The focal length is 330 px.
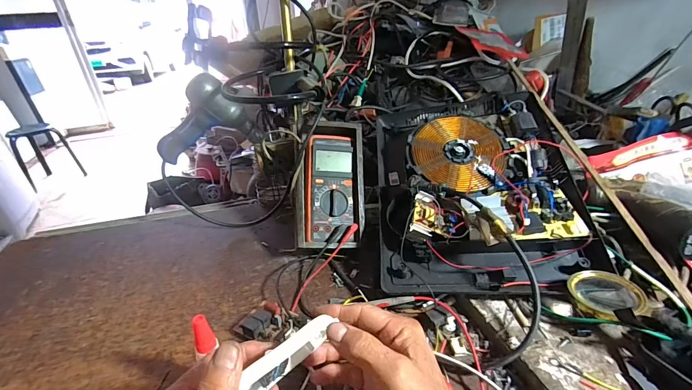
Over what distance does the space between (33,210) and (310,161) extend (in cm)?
254.5

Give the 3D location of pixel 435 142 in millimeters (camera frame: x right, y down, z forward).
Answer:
(148, -87, 546)

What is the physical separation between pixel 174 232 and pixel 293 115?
29.7 centimetres

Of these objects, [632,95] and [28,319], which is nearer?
[28,319]

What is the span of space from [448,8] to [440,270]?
2.466 feet

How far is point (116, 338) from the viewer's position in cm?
40.2

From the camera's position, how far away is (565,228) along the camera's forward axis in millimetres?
430

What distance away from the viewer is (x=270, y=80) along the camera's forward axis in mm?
565

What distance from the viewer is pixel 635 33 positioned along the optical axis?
2.417ft

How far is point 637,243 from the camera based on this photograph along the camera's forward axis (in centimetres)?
43.2

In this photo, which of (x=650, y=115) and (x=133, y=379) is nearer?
(x=133, y=379)

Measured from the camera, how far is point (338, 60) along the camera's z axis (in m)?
0.826

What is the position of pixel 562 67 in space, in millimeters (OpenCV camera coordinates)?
(434, -256, 666)

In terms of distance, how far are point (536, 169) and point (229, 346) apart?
1.589 feet

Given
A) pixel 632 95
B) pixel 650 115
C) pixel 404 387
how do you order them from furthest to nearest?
pixel 632 95
pixel 650 115
pixel 404 387

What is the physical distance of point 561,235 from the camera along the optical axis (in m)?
0.424

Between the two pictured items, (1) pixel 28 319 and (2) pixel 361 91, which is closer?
(1) pixel 28 319

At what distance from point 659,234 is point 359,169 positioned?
0.401m

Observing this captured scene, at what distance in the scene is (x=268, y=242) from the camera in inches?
22.35

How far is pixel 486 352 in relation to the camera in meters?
0.383

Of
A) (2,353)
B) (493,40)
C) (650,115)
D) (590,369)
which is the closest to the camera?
(590,369)

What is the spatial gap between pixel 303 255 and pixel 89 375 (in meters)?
0.289

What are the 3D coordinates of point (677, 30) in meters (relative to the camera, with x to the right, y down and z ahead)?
(0.649, -0.323, 0.650)
